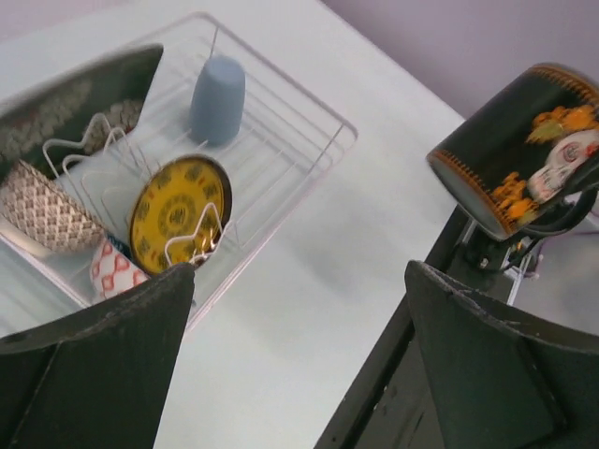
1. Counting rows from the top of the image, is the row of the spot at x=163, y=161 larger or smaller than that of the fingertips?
The row number is smaller for the spot at x=163, y=161.
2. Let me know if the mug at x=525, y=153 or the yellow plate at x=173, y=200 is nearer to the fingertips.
The mug is the nearer one.
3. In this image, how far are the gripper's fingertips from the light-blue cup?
roughly 402 millimetres
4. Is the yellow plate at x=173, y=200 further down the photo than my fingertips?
No.
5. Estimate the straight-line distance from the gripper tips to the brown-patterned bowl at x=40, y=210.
I estimate 302 millimetres.
